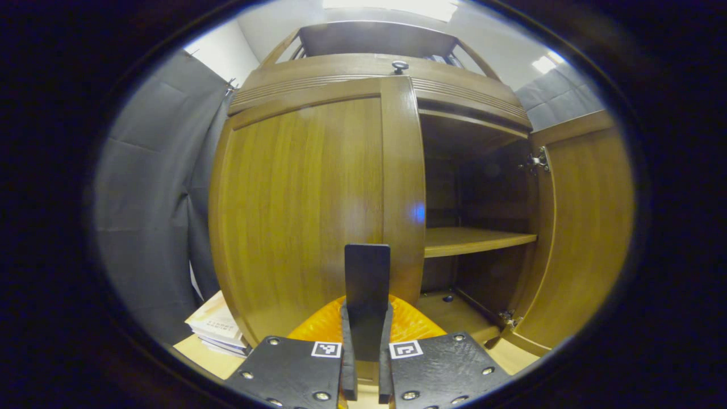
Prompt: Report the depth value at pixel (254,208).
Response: Around 19.5 cm.

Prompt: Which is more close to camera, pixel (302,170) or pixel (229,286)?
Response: Pixel (302,170).

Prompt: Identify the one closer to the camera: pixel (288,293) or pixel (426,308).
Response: Pixel (288,293).

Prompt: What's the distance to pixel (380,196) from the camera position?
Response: Around 14.9 cm.

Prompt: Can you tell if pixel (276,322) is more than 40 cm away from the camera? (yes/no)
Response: No.

